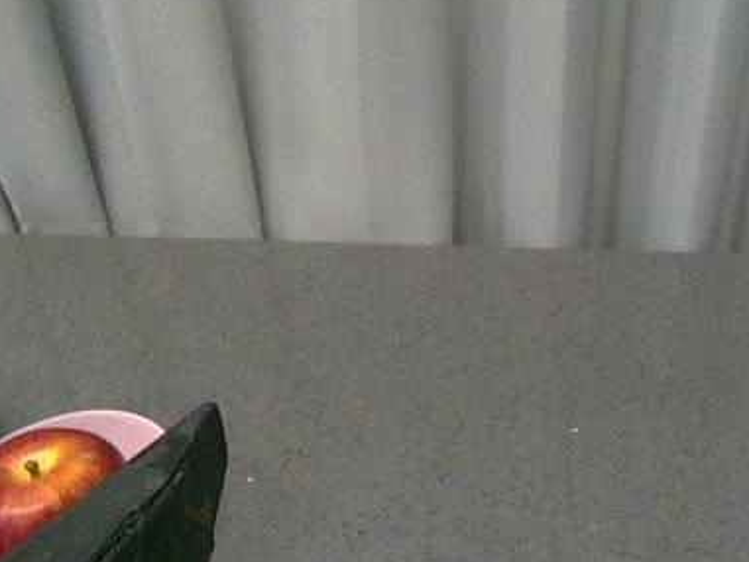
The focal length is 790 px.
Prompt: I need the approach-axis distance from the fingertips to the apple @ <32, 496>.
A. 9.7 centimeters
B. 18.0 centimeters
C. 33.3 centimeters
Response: B

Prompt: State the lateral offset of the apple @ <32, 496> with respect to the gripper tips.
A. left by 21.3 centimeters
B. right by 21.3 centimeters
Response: A

